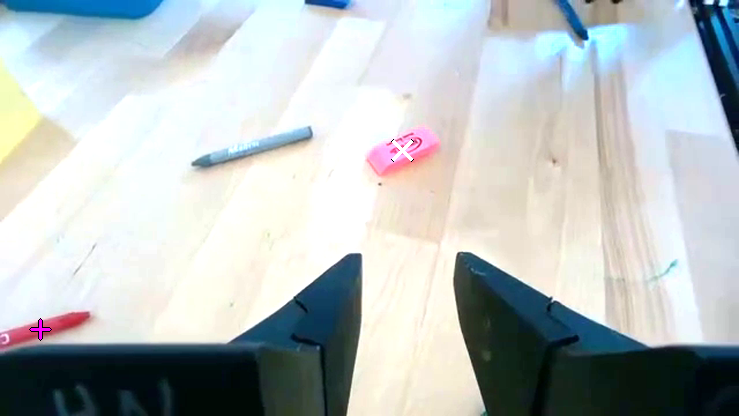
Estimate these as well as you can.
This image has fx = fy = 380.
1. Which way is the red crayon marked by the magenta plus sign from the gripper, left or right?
left
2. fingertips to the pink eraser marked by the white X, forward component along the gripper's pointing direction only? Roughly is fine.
about 169 mm
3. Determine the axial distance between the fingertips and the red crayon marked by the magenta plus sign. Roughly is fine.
about 72 mm
